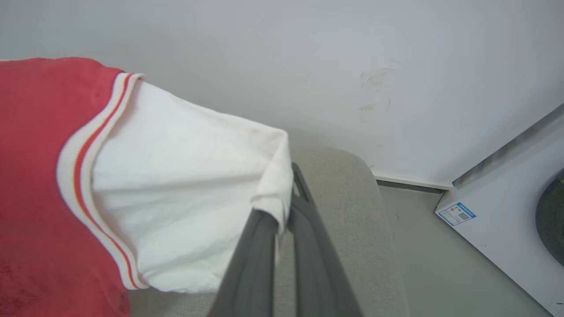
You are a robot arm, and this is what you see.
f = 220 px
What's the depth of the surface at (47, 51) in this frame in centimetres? 51.4
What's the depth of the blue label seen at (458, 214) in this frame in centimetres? 81.2
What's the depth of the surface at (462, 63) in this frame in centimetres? 50.0
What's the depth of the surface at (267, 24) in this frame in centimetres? 45.9
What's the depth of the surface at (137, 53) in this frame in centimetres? 51.4
